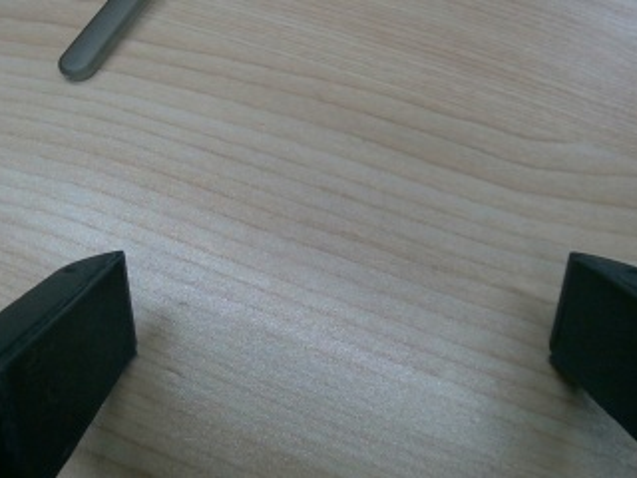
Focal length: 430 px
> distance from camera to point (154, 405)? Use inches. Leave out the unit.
3.5
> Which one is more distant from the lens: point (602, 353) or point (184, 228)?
point (184, 228)
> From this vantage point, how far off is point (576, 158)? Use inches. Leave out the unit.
4.7
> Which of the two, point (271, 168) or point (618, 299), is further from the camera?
point (271, 168)
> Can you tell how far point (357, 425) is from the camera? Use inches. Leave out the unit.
3.5
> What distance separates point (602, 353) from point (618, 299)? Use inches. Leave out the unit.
0.4
